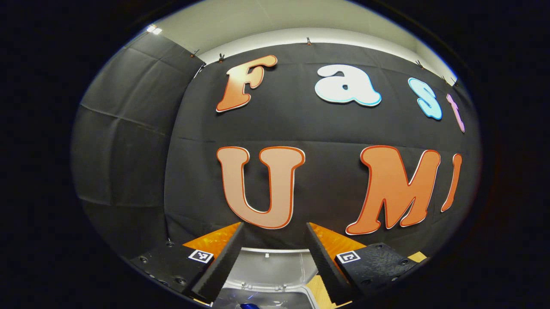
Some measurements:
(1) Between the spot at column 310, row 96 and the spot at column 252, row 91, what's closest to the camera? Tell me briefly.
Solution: the spot at column 310, row 96
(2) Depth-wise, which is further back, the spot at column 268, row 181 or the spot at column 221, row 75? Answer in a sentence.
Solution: It would be the spot at column 221, row 75.
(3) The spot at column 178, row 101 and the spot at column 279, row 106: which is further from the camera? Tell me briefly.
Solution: Looks like the spot at column 178, row 101.
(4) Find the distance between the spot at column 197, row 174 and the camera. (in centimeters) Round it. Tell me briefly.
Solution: Maybe 53 centimeters.
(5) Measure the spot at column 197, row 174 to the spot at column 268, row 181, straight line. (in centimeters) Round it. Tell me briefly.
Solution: Somewhere around 33 centimeters.
